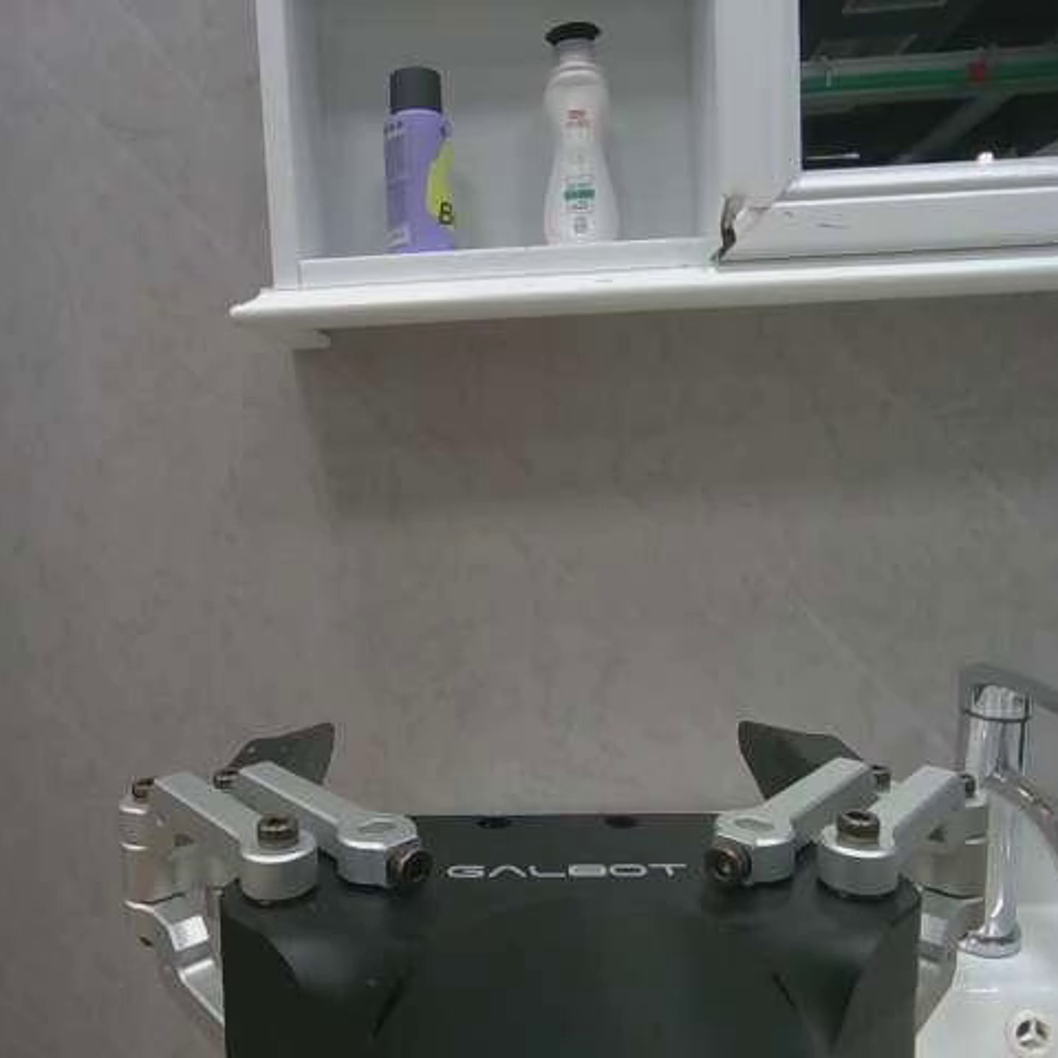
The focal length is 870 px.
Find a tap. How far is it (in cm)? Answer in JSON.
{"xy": [997, 695], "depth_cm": 55.3}
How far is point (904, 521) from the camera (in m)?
0.625
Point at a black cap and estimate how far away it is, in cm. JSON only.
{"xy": [413, 82], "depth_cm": 55.3}
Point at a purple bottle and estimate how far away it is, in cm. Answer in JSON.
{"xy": [417, 131], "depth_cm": 55.3}
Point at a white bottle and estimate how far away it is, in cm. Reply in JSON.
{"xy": [580, 210], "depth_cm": 56.2}
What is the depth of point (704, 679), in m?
0.649
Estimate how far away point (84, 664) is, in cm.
69.2
